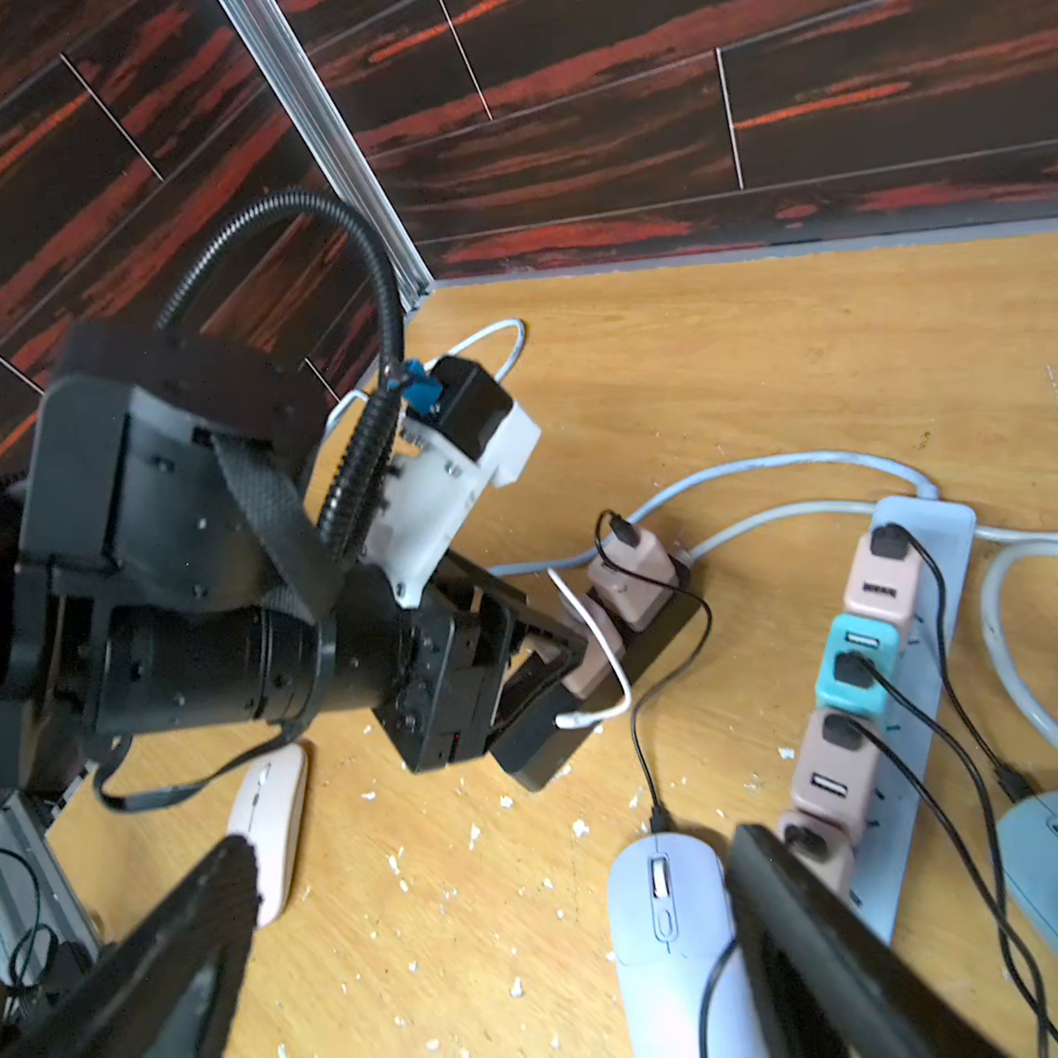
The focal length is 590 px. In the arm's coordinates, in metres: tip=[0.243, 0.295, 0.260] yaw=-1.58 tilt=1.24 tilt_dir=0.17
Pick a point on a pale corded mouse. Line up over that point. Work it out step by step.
Pale corded mouse: pixel (665, 908)
Where the gripper would land: (734, 1006)
Offset right in the picture ≈ -0.021 m
Offset up in the picture ≈ 0.034 m
Picture right, in the arm's axes = (cos(yaw), sin(yaw)) = (cos(-1.58), sin(-1.58)) = (-0.009, -1.000)
Picture up, in the arm's axes = (-sin(yaw), cos(yaw)) = (1.000, -0.009)
Move = offset right * picture right + offset up * picture up = -0.021 * (-0.009, -1.000) + 0.034 * (1.000, -0.009) = (0.034, 0.021) m
Target = tip + move = (0.243, 0.295) + (0.034, 0.021) = (0.277, 0.316) m
Length of the move = sqrt(0.034^2 + 0.021^2) = 0.040 m
Lined up already (within 0.02 m)? 0.040 >= 0.02, so no
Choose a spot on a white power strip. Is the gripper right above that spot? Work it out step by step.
White power strip: pixel (949, 525)
Where the gripper would land: (734, 1006)
Offset right in the picture ≈ 0.155 m
Offset up in the picture ≈ 0.182 m
Picture right, in the arm's axes = (cos(yaw), sin(yaw)) = (cos(-1.58), sin(-1.58)) = (-0.009, -1.000)
Picture up, in the arm's axes = (-sin(yaw), cos(yaw)) = (1.000, -0.009)
Move = offset right * picture right + offset up * picture up = 0.155 * (-0.009, -1.000) + 0.182 * (1.000, -0.009) = (0.181, -0.157) m
Target = tip + move = (0.243, 0.295) + (0.181, -0.157) = (0.424, 0.138) m
Length of the move = sqrt(0.181^2 + (-0.157)^2) = 0.240 m
Lined up (within 0.02 m)? 0.240 >= 0.02, so no
